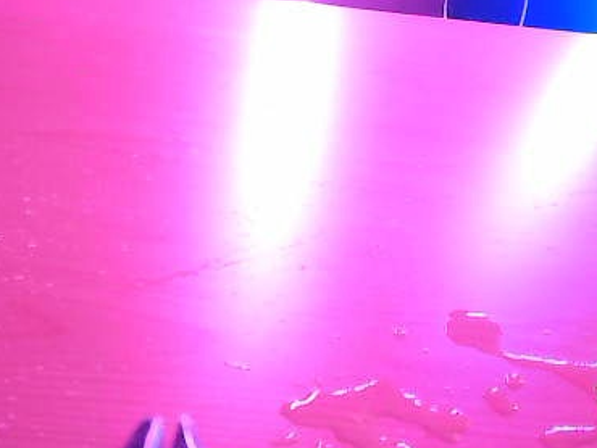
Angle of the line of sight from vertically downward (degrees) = 58
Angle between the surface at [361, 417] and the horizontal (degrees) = 0
